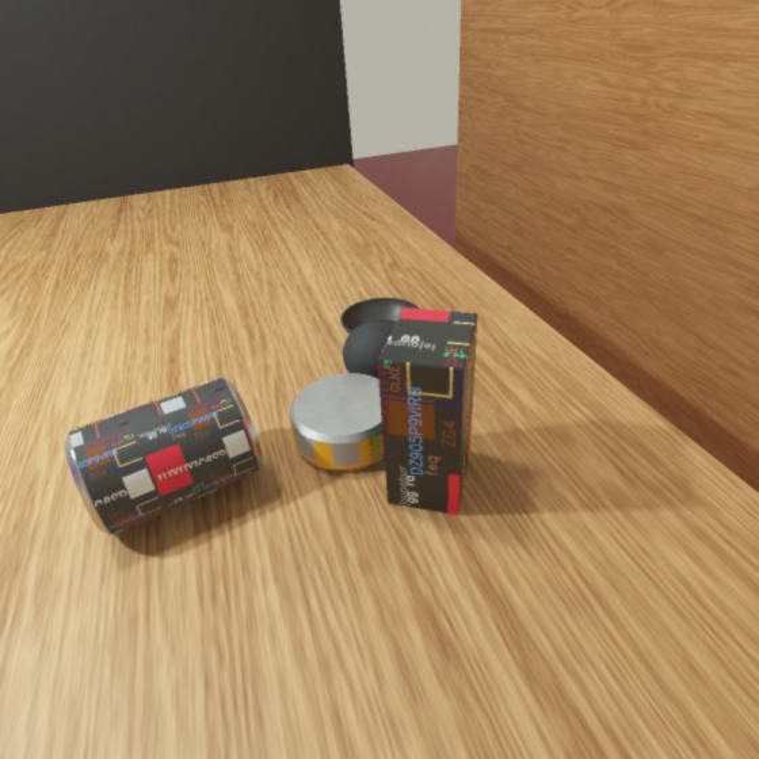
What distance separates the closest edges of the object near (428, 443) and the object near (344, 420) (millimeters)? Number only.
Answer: 6
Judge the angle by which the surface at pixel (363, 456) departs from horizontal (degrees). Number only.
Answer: 90
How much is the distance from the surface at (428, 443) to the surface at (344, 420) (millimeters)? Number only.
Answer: 85
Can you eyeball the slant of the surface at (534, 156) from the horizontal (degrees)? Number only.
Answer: 90
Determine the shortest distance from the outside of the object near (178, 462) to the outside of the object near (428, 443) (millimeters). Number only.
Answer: 89
